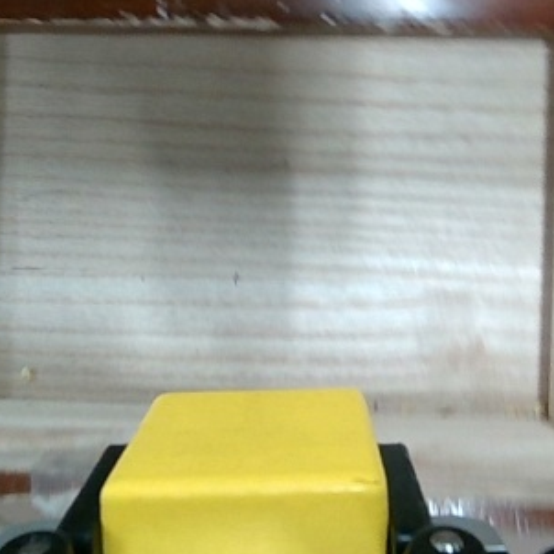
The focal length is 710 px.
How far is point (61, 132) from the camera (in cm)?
30.8
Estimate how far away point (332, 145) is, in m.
0.306
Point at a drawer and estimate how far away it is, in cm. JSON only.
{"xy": [11, 235], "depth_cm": 30.6}
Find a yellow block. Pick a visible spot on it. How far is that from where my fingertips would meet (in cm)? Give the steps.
Where the fingertips would meet: pixel (256, 477), depth: about 16.4 cm
Yellow block: pixel (244, 501), depth: about 12.1 cm
Forward = object depth - fingertip depth = 12.1 - 16.4 = -4.3 cm
Right of the fingertips: about 0.1 cm
Down from the fingertips: about -1.1 cm
Straight-line distance = sqrt(forward^2 + right^2 + down^2) = sqrt((-4.3)^2 + 0.1^2 + (-1.1)^2) = 4.4 cm
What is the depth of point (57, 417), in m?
0.281
